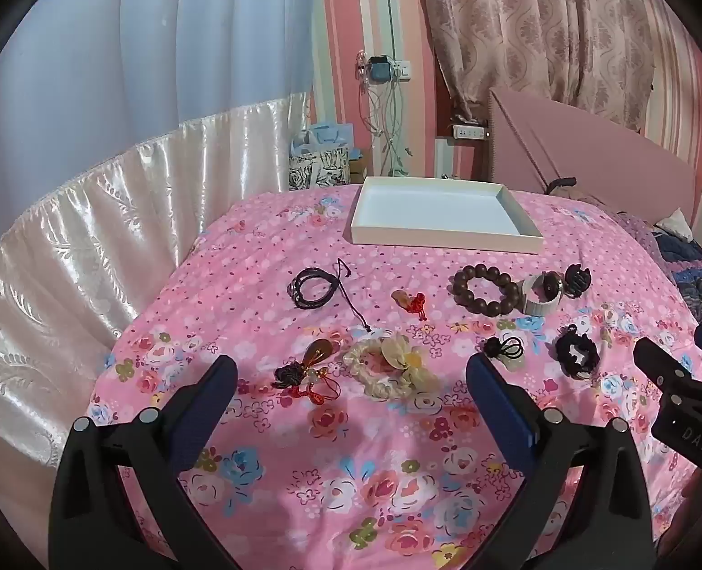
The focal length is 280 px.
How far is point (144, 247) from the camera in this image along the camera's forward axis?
0.355 m

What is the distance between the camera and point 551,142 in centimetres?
90.5

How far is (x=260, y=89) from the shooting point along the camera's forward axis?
1.851 ft

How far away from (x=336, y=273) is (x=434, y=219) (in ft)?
0.769

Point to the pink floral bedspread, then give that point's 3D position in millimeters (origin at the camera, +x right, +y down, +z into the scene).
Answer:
[359,467], at (7, 152, 198)

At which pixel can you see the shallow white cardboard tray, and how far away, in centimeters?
[441, 241], 42.7 centimeters

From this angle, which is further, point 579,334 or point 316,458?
point 579,334

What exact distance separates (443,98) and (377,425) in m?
1.261

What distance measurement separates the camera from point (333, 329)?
32.2cm

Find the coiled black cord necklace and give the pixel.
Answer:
(297, 289)

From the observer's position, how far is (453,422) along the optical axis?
0.719 ft

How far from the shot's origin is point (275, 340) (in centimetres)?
31.3

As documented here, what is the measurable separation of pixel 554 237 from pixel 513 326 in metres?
0.285

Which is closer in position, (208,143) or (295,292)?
(295,292)

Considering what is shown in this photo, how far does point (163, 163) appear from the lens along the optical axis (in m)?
0.354

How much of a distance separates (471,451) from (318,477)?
13.2cm

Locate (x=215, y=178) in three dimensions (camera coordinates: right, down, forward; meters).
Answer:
(-0.311, -0.244, 0.558)

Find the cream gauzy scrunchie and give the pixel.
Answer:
[385,366]

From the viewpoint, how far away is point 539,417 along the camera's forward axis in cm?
6.3

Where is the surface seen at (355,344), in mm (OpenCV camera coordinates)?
(5, 60, 283)

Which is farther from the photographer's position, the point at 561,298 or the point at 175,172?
the point at 175,172
